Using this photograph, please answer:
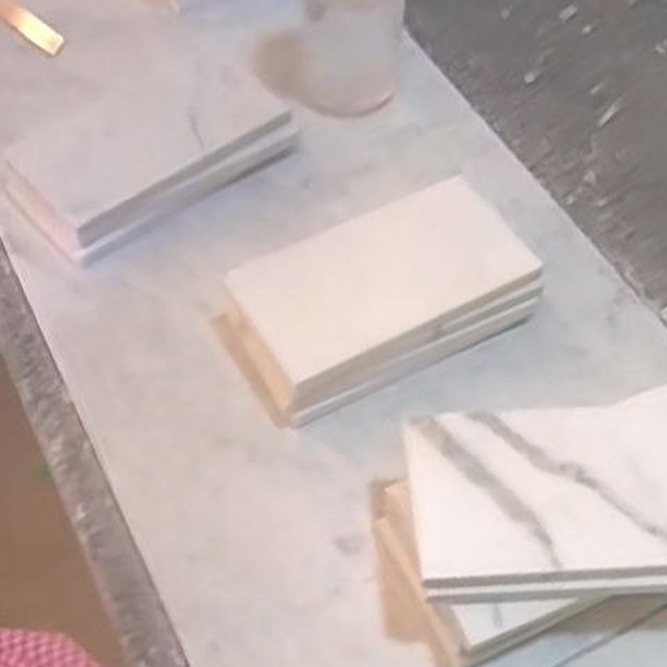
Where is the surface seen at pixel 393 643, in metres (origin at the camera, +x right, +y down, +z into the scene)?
(0.026, 0.136, 0.406)

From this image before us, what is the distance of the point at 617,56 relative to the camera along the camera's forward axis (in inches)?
26.66

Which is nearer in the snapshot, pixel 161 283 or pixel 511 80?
pixel 161 283

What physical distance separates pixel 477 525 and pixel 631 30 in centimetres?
46.6

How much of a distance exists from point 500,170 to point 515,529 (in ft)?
0.922

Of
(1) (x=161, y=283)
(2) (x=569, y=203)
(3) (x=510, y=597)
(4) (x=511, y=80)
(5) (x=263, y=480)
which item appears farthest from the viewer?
(4) (x=511, y=80)

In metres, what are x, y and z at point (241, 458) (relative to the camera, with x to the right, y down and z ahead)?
(-0.045, 0.061, 0.459)

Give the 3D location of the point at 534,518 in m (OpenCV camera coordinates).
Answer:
(0.082, 0.076, 0.383)

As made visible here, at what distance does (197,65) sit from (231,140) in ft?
0.222

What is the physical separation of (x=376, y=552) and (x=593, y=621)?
0.334 ft

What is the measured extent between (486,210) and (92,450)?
239 millimetres

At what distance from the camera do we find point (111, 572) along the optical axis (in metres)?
0.435

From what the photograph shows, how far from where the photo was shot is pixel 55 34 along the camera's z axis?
646mm

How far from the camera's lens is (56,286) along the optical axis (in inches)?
20.21

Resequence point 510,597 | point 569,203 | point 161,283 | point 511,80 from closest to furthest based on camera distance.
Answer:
1. point 510,597
2. point 161,283
3. point 569,203
4. point 511,80

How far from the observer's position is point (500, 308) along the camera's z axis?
0.493m

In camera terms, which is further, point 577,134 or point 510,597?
point 577,134

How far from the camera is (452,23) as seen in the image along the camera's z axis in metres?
0.687

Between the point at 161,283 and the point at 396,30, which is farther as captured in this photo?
the point at 396,30

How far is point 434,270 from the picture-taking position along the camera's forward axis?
478 mm

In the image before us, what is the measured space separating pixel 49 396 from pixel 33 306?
5.5cm

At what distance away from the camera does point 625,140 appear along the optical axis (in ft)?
2.038

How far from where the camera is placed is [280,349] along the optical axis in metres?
0.450
